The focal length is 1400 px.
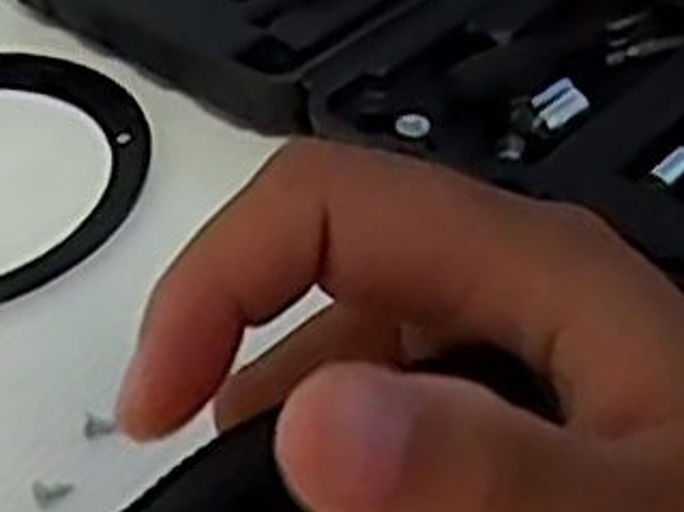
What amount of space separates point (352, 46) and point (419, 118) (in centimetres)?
3.5

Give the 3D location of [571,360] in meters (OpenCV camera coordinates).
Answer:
(0.030, 0.014, 0.180)

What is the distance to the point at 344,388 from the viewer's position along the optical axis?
154 millimetres

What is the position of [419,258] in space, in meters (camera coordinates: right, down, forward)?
(0.010, 0.000, 0.183)

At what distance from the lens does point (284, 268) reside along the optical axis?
0.184 m

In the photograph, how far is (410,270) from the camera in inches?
7.27

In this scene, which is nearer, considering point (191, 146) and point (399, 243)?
point (399, 243)

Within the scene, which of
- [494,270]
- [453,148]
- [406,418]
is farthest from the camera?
[453,148]

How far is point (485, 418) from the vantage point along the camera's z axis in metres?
0.160

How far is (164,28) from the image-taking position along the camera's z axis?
47.2cm

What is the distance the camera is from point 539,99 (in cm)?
46.8

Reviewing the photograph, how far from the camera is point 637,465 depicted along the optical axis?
169 mm

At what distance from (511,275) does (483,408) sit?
2.6 centimetres

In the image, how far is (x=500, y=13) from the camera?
0.480m

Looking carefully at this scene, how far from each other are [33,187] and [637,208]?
197 millimetres

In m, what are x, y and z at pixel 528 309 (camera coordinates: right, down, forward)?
(0.024, 0.007, 0.182)

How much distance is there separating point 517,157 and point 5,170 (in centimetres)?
17.2

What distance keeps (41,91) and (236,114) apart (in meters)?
0.084

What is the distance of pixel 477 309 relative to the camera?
0.607 ft

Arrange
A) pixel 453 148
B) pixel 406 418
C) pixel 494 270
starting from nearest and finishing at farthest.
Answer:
pixel 406 418, pixel 494 270, pixel 453 148

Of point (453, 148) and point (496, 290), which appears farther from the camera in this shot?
point (453, 148)

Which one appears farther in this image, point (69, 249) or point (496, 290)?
point (69, 249)

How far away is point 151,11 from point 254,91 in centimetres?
5.0
